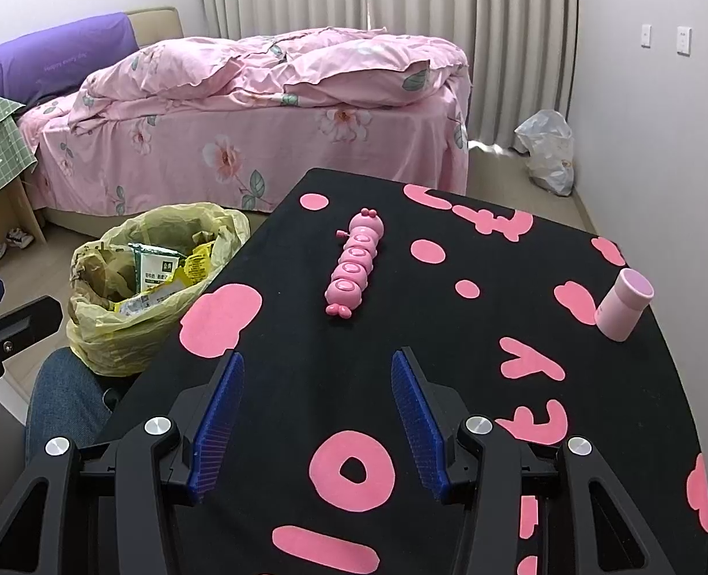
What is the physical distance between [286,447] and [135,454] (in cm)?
17.3

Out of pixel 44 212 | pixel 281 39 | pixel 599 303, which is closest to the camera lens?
pixel 599 303

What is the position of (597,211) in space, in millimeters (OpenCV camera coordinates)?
(1124, -323, 1332)

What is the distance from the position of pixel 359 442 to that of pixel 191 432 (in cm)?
17.4

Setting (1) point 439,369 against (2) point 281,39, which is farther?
(2) point 281,39

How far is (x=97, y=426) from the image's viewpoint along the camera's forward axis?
0.885 feet

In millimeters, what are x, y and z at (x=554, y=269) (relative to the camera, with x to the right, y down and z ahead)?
(260, -20, 410)

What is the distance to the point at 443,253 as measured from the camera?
1.329 ft

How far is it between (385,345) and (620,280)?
0.876ft

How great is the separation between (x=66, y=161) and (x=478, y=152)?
7.323 feet

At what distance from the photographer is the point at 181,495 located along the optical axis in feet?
0.197

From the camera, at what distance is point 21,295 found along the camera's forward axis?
3.300ft

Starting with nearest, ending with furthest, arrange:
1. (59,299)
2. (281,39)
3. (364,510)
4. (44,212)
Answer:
(364,510)
(281,39)
(59,299)
(44,212)

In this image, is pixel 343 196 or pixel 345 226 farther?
pixel 343 196

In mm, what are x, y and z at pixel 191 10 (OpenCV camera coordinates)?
(-1234, -2206, 1979)

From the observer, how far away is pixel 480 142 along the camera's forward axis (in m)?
2.194

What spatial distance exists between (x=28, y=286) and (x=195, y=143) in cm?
110.2

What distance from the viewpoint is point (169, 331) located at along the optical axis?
1.049 ft

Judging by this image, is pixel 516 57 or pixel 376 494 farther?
pixel 516 57

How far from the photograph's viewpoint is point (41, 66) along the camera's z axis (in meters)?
1.035

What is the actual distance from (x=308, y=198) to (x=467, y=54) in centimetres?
207.9

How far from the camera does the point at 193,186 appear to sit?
2.789 ft

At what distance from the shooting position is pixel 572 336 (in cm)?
32.3
